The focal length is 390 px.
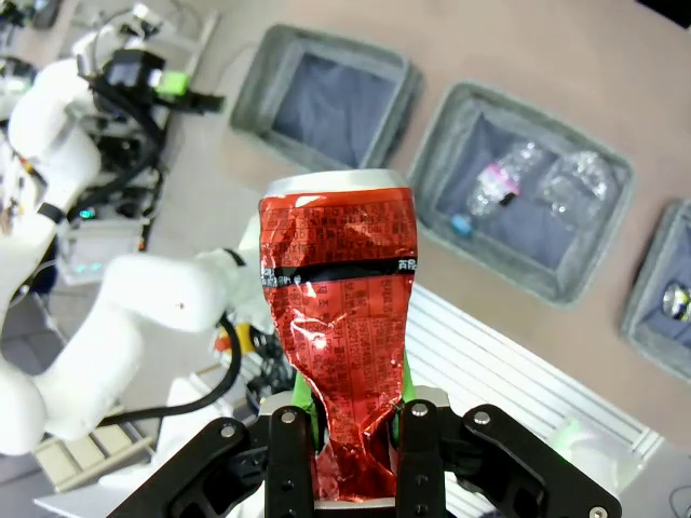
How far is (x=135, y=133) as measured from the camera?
1913mm

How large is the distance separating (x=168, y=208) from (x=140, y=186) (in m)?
0.269

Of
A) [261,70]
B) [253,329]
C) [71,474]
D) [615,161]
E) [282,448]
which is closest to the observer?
[282,448]

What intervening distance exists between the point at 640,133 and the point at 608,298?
0.828 feet

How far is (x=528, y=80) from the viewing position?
0.507 m

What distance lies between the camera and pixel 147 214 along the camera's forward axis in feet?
7.377

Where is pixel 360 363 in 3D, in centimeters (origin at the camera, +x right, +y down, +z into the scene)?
(0.5, 2.8, 11.1)

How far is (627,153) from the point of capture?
1.488ft

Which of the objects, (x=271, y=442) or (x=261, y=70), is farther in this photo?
(x=261, y=70)

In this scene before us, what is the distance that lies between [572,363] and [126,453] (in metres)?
2.869

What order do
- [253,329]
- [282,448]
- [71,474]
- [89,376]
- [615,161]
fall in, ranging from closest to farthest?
[282,448], [615,161], [89,376], [253,329], [71,474]

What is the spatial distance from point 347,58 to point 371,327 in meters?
0.637

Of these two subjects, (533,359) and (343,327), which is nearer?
(343,327)

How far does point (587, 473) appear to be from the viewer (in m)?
0.541

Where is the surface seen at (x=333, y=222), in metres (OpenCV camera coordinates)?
(-0.003, -0.012, 0.104)

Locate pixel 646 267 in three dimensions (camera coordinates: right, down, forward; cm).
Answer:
(41.3, 0.0, 42.7)

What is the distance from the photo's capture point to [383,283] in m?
0.108

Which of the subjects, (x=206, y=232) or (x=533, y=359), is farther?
(x=206, y=232)

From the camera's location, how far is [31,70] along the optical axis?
1.353 meters

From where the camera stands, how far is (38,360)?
276.4cm

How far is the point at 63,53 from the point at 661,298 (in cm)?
210.8

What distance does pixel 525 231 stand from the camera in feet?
1.762

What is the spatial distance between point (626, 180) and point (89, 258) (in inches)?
101.97
